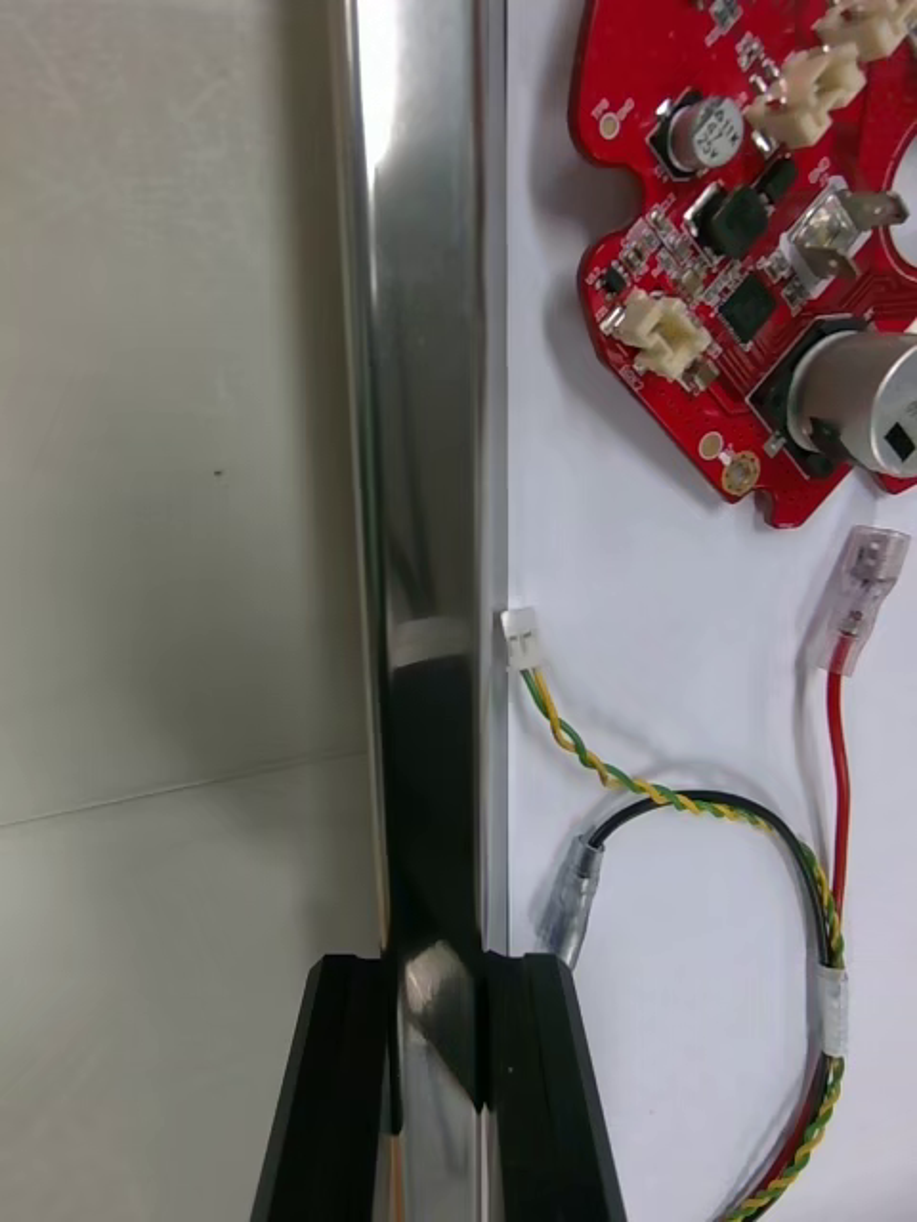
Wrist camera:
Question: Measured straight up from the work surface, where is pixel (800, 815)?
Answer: about 0.000 m

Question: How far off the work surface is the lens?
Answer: about 0.106 m

